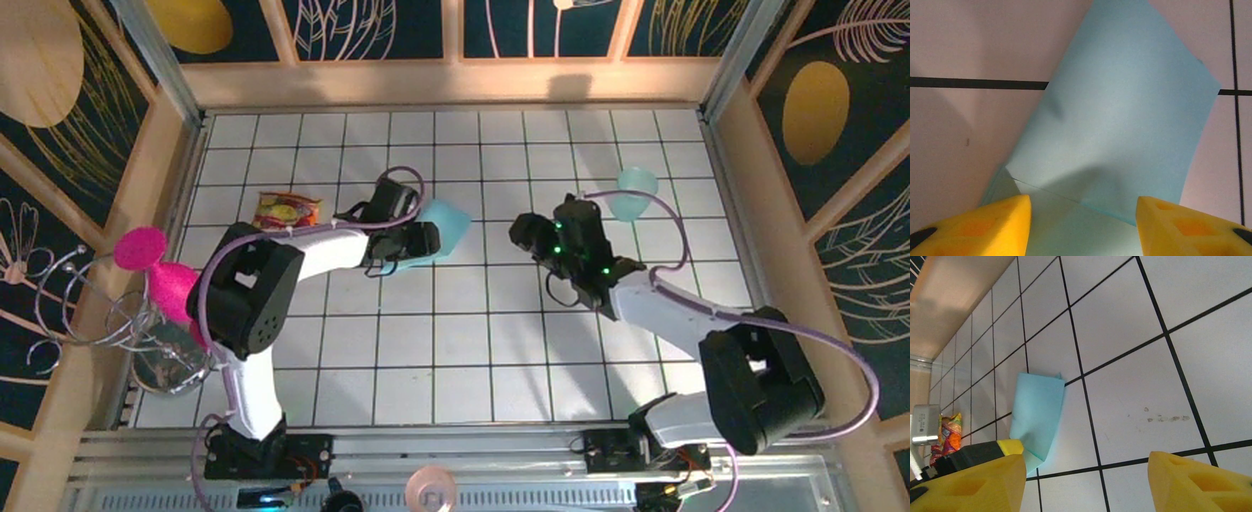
Find the real distance, not the image one, between the point at x=1006, y=53 and the paper at x=1124, y=122.
My estimate is 6.8 centimeters.
Find the real distance, not the image one, between the point at x=993, y=84 and the point at x=1089, y=229.
My estimate is 8.3 centimeters.
Find the real distance, not the image one, between the point at x=1183, y=167 and the point at x=937, y=133.
My estimate is 13.0 centimeters.
Find the real distance, not the image one, between the point at x=985, y=169 and the point at x=1229, y=194.
My estimate is 15.4 centimeters.
What's the distance to the paper at x=1124, y=122 from the camera position?
About 11.5 centimeters.
the point at x=1183, y=167 or the point at x=1089, y=229 nearer to camera
The point at x=1089, y=229.
What's the z-distance of the point at x=937, y=133 from the camera?
Estimated at 8.4 centimeters.
Give me the range from the camera to the point at x=993, y=84.
The depth is 9.2 centimeters.
